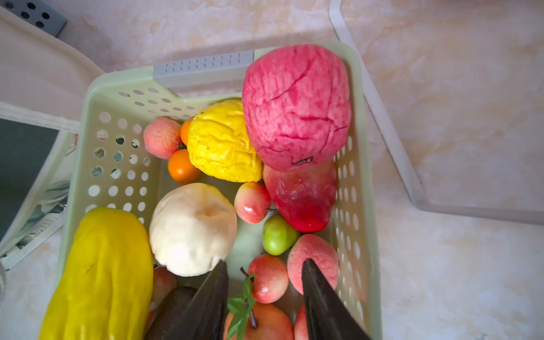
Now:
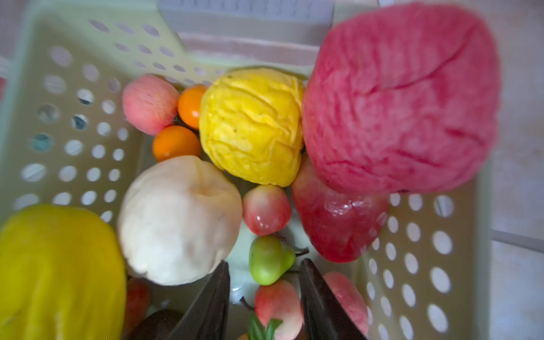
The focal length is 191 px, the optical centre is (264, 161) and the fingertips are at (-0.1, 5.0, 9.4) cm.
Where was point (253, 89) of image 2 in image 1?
[217, 118]
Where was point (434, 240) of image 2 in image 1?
[351, 194]
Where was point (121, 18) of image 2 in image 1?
[135, 87]
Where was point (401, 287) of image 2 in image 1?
[346, 239]
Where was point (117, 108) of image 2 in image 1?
[141, 144]
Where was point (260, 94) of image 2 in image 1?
[221, 121]
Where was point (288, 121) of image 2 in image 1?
[241, 135]
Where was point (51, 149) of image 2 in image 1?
[102, 175]
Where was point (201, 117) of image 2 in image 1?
[188, 143]
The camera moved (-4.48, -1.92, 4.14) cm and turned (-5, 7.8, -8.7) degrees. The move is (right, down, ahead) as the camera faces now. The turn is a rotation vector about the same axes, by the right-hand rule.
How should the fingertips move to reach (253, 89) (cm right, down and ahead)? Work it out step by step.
Same point in image 1: (217, 118)
Lens distortion: small
Corrected for the turn = (217, 118) rotated by (5, -7.8, 8.7) degrees = (196, 89)
Shift in x = 196 − 253 = -57 px
Pixels from centre = 196 − 264 = -68 px
Depth = (focal length × move right − pixels from centre × move ahead) ÷ shift = (191 × (-4.48) − (-68) × 4.14) ÷ (-57) = (-855.68 − (-281.52)) ÷ (-57) = -574.16 ÷ (-57) = 10.1 cm
Right of the camera ≈ -0.6 cm
Down from the camera ≈ -3.6 cm
Offset = (right, down, depth) − fingertips = (-0.6, -3.6, 10.1) − (-0.1, 5.0, 9.4) = (-0.5, -8.6, 0.7) cm
If I closed now, would that point be between the fingertips? no
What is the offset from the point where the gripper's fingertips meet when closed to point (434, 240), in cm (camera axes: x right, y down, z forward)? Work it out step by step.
Same point in image 1: (351, 194)
Lens distortion: small
Corrected for the turn = (351, 194) rotated by (5, -7.8, 8.7) degrees = (316, 186)
Shift in x = 316 − 434 = -118 px
Pixels from centre = 316 − 264 = 52 px
Depth = (focal length × move right − pixels from centre × move ahead) ÷ shift = (191 × (-4.48) − 52 × 4.14) ÷ (-118) = (-855.68 − 215.28) ÷ (-118) = -1070.96 ÷ (-118) = 9.1 cm
Right of the camera ≈ 8.1 cm
Down from the camera ≈ 3.5 cm
Offset = (right, down, depth) − fingertips = (8.1, 3.5, 9.1) − (-0.1, 5.0, 9.4) = (8.2, -1.5, -0.3) cm
If I closed now, would that point be between the fingertips? no
